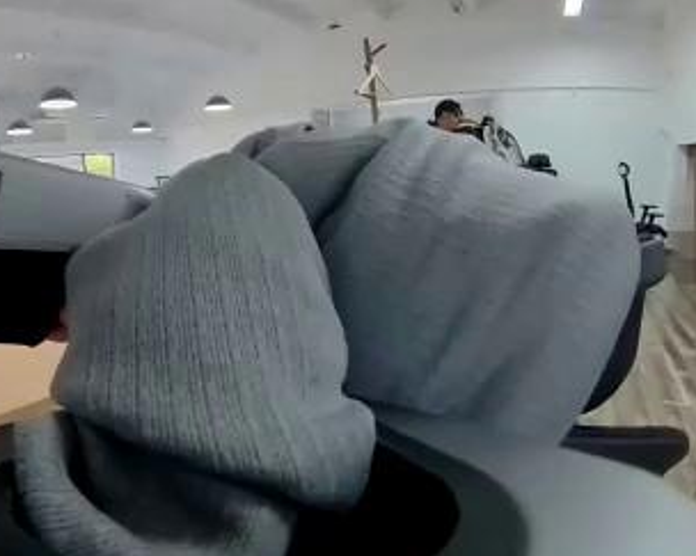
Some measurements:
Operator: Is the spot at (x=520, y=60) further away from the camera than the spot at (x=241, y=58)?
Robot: No
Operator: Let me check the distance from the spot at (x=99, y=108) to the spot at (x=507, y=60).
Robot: 760 cm
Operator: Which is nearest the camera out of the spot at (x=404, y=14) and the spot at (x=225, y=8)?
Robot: The spot at (x=225, y=8)
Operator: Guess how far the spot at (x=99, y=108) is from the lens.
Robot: 528 cm
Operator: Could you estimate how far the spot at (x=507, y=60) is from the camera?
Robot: 486 cm
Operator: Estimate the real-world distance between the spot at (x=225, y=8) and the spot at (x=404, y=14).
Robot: 311 cm
